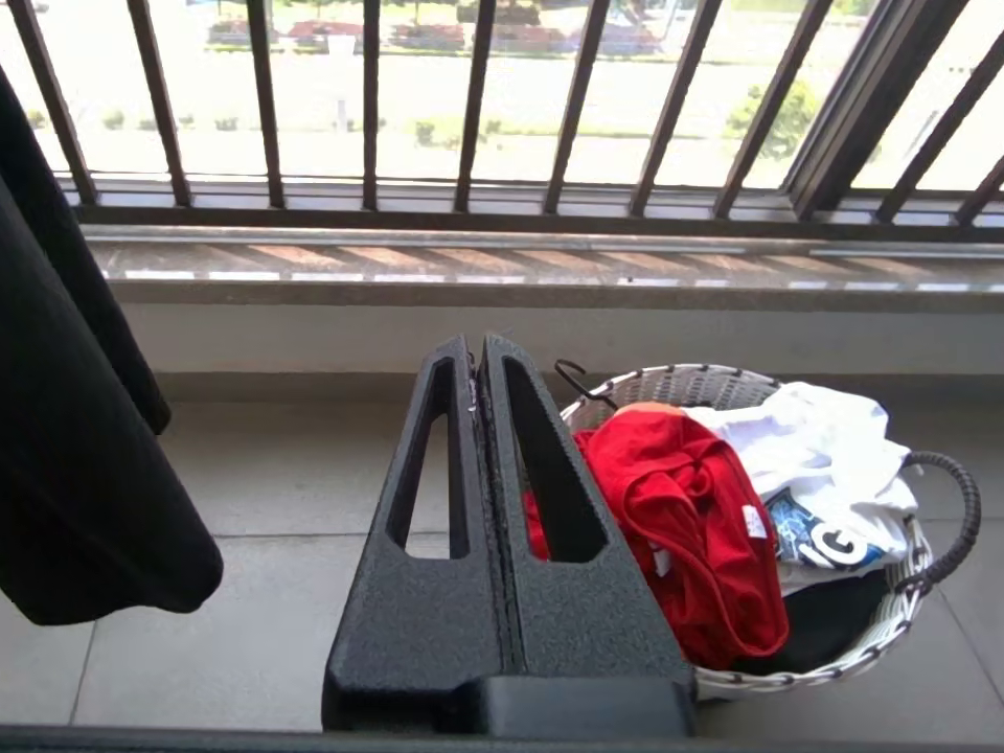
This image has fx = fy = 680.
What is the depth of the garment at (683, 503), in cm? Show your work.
Physical size ≈ 23.3 cm
Endpoints: (636, 411), (762, 655)
Apparent size = √((762 - 636)² + (655 - 411)²) = 275 px
Depth = focal length × physical size / apparent size = 680 × 23.3 / 275 = 57.6 cm
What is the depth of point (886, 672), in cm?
90.3
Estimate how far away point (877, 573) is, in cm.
64.9
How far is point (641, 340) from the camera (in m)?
1.041
